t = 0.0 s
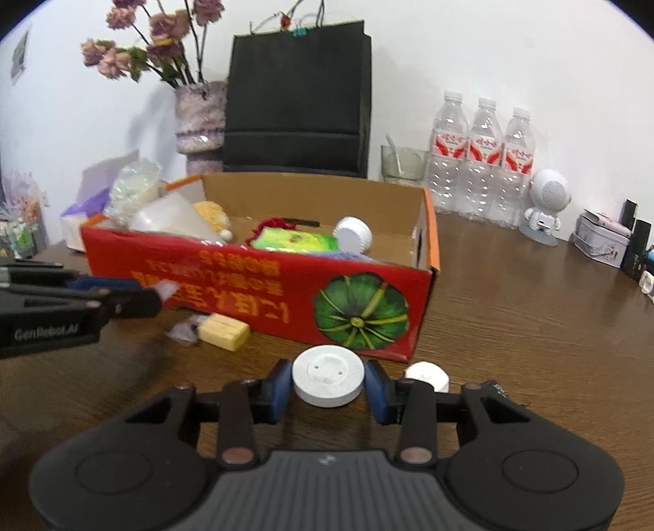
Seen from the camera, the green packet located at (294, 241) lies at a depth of 9.2 in.
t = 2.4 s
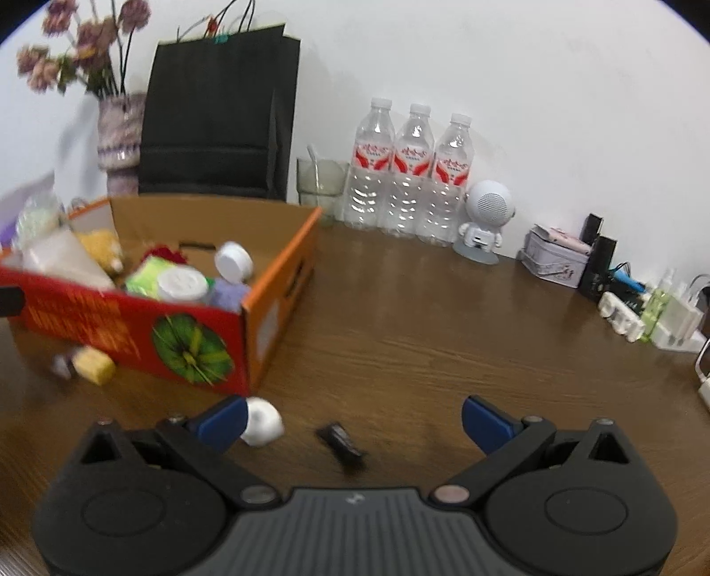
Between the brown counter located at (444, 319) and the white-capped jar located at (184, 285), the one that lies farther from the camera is the brown counter.
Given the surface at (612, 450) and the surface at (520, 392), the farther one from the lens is the surface at (520, 392).
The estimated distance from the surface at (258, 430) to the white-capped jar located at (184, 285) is 4.8 in.
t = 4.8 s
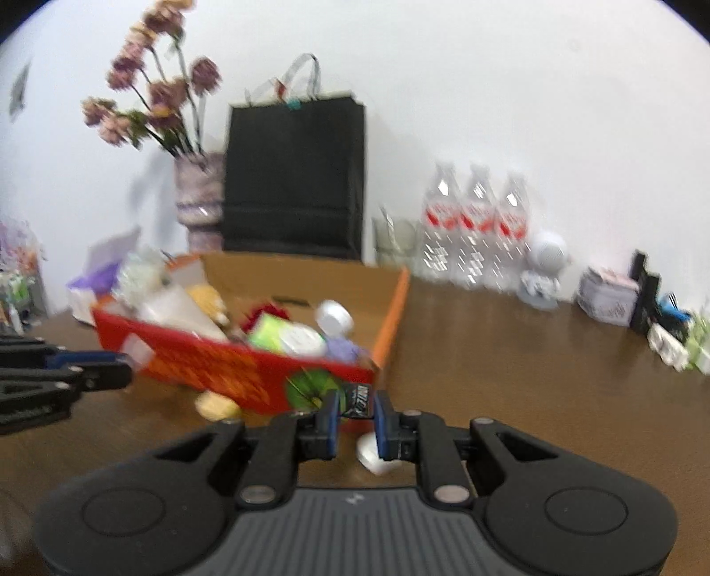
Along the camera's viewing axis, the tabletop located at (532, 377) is 13.1 in out.
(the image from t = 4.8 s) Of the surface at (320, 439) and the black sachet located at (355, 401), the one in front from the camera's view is the surface at (320, 439).
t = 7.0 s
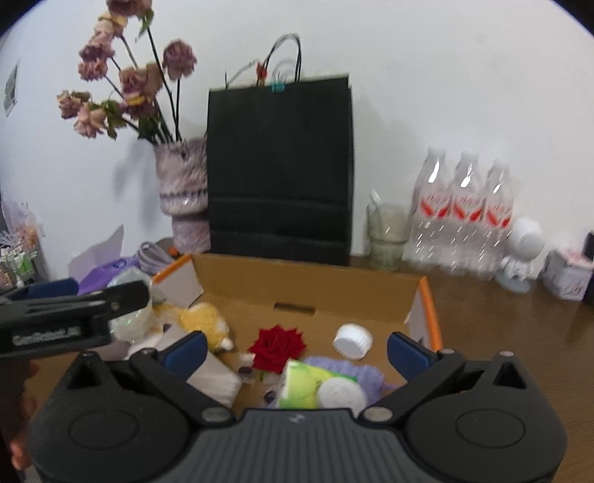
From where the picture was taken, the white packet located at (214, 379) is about 8.5 in away.
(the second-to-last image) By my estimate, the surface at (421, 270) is 23.6 in from the camera.
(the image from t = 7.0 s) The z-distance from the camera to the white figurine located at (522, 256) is 15.3 in.
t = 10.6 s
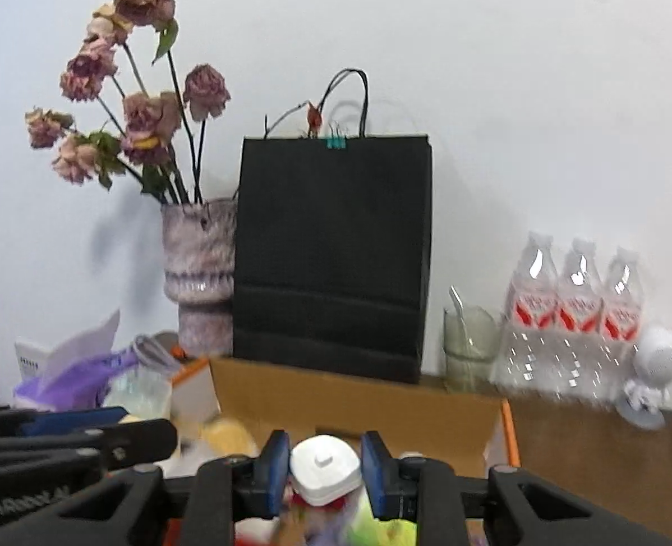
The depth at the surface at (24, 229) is 36.2 in.
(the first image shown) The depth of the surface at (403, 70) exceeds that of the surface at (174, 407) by 14.3 in.
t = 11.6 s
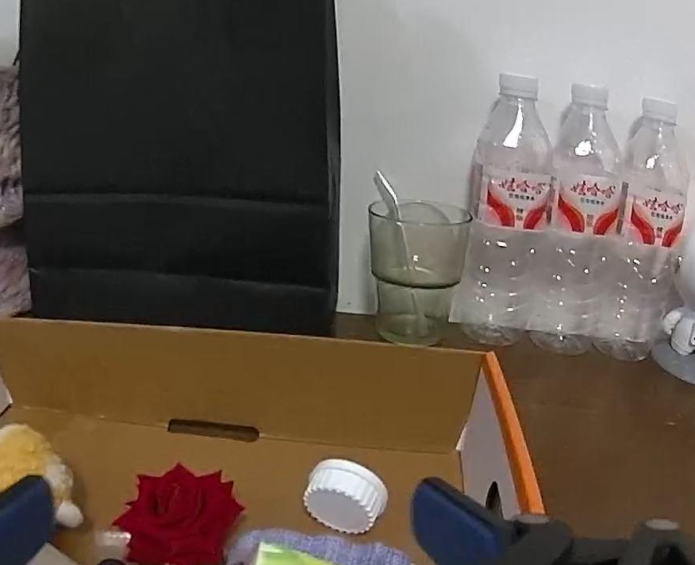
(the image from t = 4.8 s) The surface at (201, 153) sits 21.1 in from the camera.
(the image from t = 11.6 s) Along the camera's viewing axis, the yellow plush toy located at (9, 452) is 9.6 in out.
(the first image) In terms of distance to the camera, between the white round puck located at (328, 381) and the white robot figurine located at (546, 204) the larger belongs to the white robot figurine.
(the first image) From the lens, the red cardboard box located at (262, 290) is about 7.6 in away.
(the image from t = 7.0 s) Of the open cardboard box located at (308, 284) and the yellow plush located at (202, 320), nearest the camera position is the yellow plush.
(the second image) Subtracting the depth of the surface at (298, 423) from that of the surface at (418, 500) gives -5.7 in.
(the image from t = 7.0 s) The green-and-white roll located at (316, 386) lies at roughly 8.1 in from the camera.
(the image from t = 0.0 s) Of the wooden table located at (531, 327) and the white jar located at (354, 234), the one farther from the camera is the white jar.
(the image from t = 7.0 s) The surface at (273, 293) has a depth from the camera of 15.2 in.
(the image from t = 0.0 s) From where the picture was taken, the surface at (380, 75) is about 17.8 in away.
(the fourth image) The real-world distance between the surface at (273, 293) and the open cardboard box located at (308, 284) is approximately 2.2 in.
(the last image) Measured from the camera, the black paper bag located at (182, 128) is 16.1 in away.
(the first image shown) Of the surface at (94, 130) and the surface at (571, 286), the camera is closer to the surface at (571, 286).
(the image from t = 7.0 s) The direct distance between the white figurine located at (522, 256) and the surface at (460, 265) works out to 5.2 in.
